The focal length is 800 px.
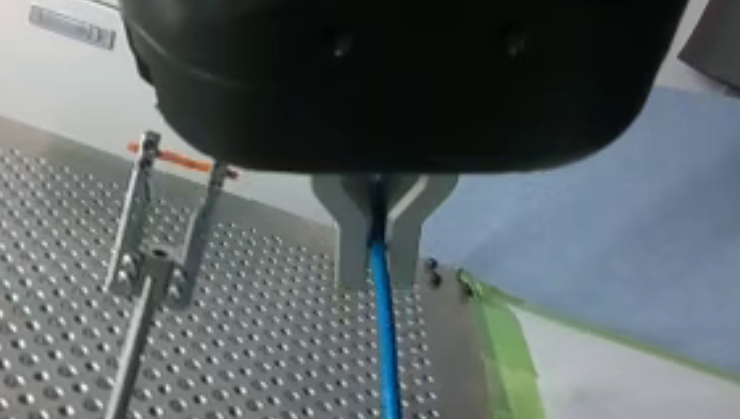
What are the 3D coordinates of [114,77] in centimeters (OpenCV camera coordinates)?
(-36.1, -18.6, 111.8)

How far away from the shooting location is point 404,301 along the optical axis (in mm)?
636

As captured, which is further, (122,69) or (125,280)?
(122,69)

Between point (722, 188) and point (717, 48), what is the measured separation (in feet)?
1.099

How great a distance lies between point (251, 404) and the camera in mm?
444

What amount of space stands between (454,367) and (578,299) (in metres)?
0.353

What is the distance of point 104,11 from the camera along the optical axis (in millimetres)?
1087

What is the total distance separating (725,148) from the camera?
1.075 metres

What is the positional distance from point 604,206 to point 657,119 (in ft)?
0.647

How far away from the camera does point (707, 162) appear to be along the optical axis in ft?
3.462

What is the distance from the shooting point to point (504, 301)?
72.0 cm

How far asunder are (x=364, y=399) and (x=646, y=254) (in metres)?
0.551

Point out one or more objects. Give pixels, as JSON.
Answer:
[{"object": "blue cable", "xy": [388, 404]}]

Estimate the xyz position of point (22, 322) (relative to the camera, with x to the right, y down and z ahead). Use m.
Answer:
(-0.192, 0.063, 0.430)

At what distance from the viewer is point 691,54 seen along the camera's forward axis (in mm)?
1302

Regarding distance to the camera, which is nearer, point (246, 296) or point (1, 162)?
point (246, 296)

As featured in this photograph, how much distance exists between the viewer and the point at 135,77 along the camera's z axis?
111.7 cm

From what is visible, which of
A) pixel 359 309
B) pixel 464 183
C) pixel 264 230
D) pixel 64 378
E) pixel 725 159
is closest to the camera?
pixel 64 378
